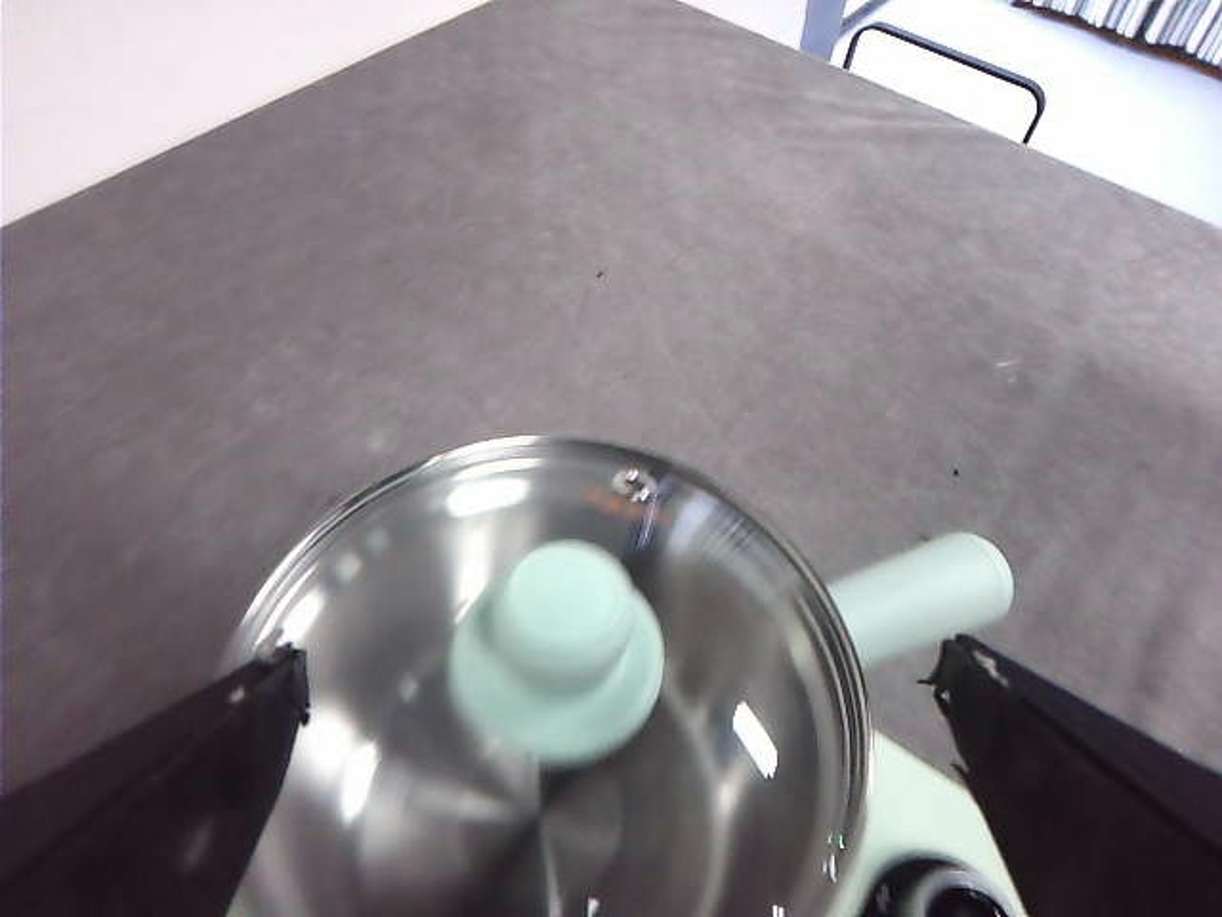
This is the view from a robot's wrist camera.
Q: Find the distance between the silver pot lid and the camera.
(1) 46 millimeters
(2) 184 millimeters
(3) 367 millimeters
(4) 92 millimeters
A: 2
